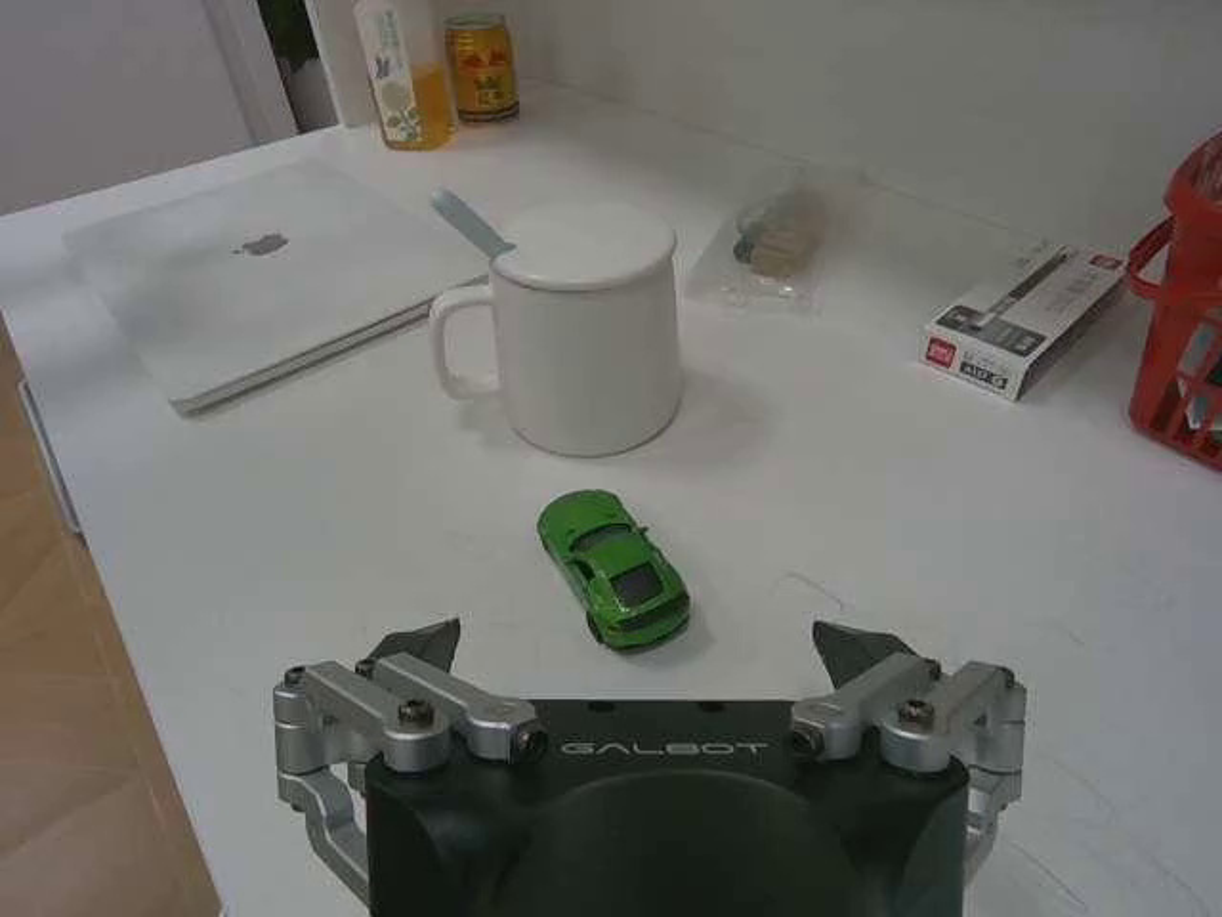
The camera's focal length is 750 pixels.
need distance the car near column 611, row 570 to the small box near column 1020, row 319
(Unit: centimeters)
27.6 cm
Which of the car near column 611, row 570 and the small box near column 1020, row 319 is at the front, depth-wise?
The car
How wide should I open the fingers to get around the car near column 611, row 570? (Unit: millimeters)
37 mm
